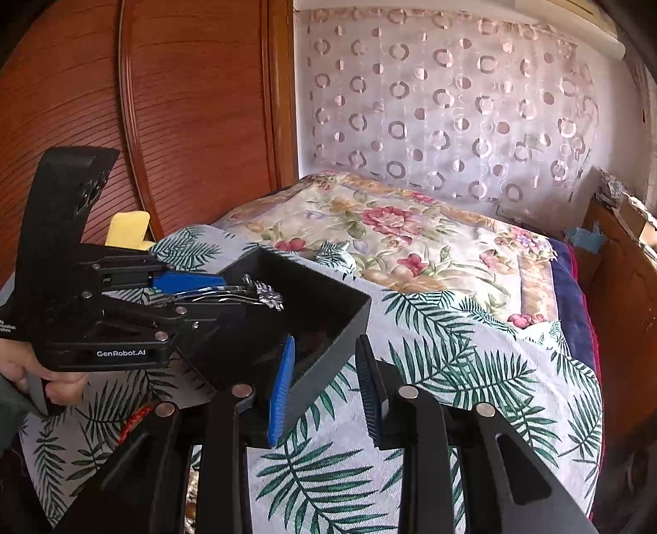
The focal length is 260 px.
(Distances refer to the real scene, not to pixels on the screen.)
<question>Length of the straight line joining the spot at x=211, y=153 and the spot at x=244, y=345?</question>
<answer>Looks like 0.980 m.</answer>
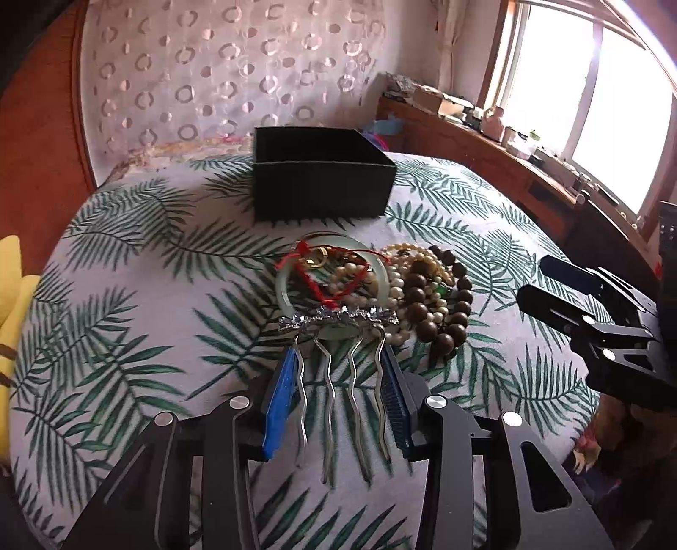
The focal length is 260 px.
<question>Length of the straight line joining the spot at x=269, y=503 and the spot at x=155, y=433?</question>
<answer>Looks like 0.069 m.</answer>
